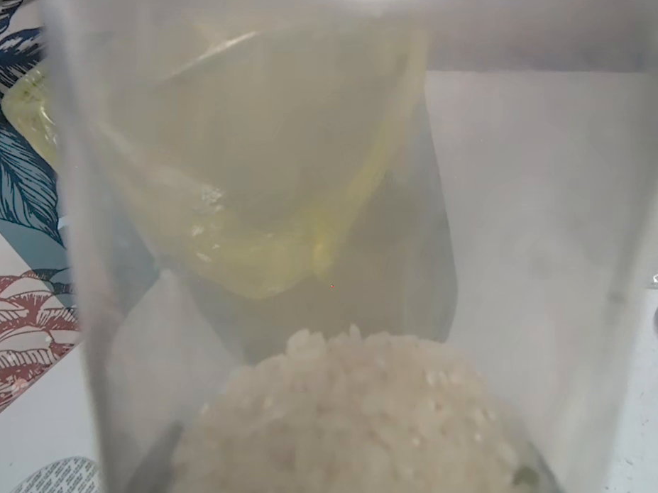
Operator: Say which is nearer to the lens: the surface at (x=35, y=301) or the surface at (x=541, y=471). Answer in a sentence.
Robot: It's the surface at (x=541, y=471).
Operator: Looking at this photo, would you say the surface at (x=3, y=363) is nearer to the camera than the surface at (x=19, y=452)? True or false?
Robot: false
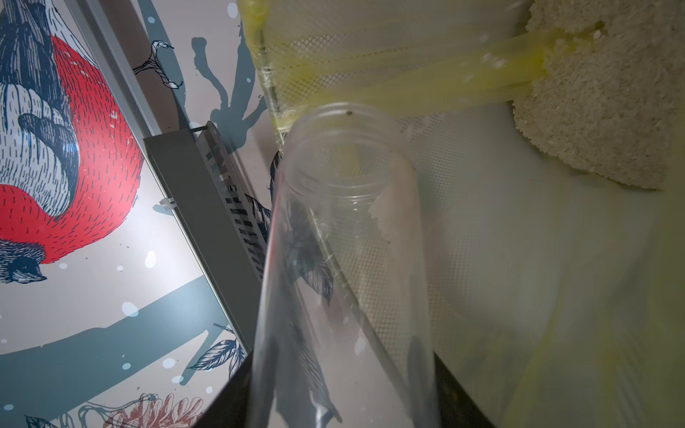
Operator: Say which is nearer to the lens: the surface at (x=80, y=312) or the surface at (x=433, y=370). Answer in a sentence.
Robot: It's the surface at (x=433, y=370).
Operator: Looking at this photo, would you say the surface at (x=212, y=235) is nearer to the camera than the surface at (x=163, y=66)? True or false?
Robot: true
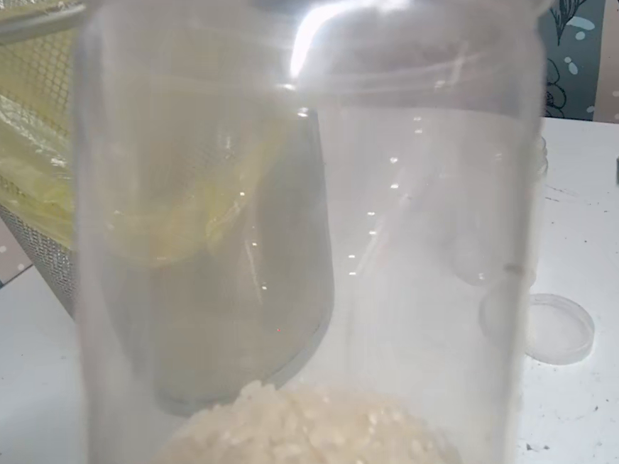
Operator: Say which is nearer to the lens: the surface at (x=560, y=207) or the surface at (x=69, y=190). Answer in a sentence.
Robot: It's the surface at (x=69, y=190).
Operator: Looking at this photo, would you say the surface at (x=7, y=171) is nearer to the camera than the surface at (x=67, y=332)? True or false?
Robot: true
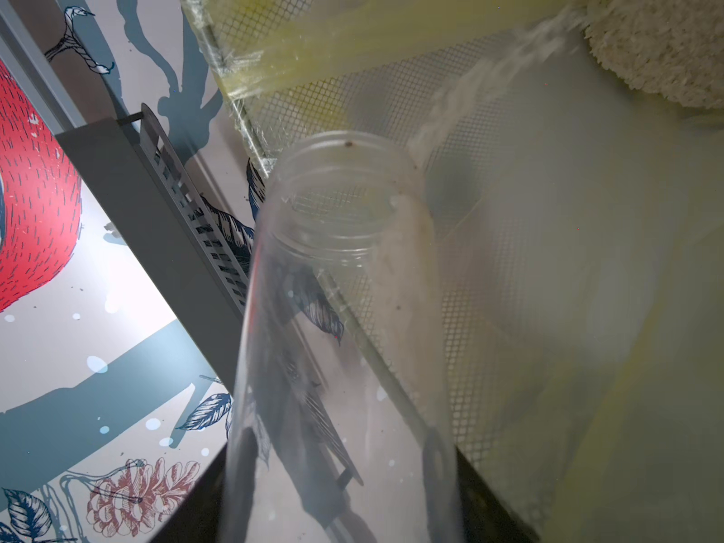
Operator: Say which is nearer to the lens: the moldy rice at (x=689, y=54) or the surface at (x=24, y=486). Answer in a sentence.
Robot: It's the moldy rice at (x=689, y=54).
Operator: Looking at this photo, would you say the surface at (x=58, y=350) is nearer to the camera than the surface at (x=194, y=247)? True or false?
Robot: false
